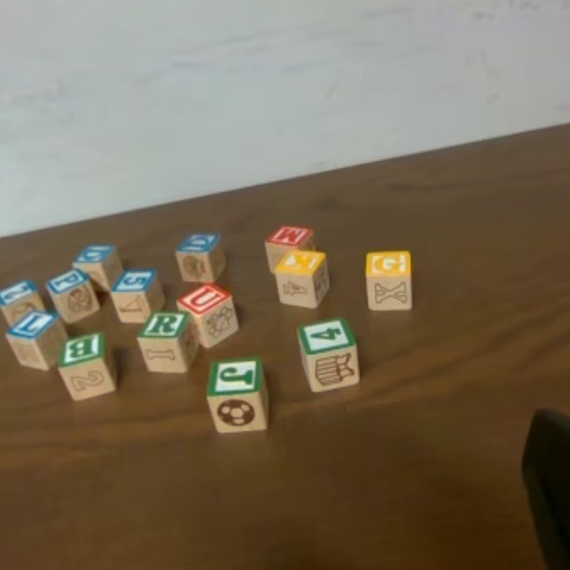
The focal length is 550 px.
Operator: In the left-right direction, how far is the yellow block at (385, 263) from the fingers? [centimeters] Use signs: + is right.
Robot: 10.6
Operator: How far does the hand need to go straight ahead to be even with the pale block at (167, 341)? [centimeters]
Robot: 23.8
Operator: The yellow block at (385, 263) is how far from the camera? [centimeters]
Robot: 38.5
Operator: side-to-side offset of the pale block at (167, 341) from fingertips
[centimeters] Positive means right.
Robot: -4.4
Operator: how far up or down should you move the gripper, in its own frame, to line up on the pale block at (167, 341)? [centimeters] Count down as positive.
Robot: 12.2
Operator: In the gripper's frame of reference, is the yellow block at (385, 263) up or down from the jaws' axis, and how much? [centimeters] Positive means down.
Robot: 8.4
